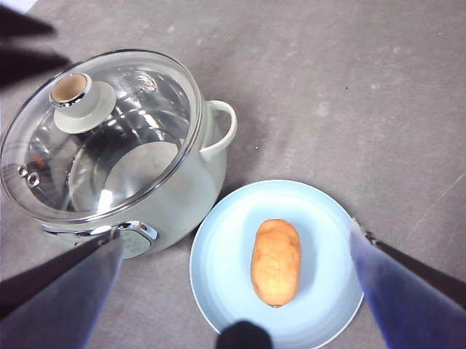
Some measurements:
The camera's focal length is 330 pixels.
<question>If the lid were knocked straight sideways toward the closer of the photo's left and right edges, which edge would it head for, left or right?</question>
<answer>left</answer>
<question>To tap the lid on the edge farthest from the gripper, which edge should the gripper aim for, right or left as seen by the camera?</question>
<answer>left</answer>
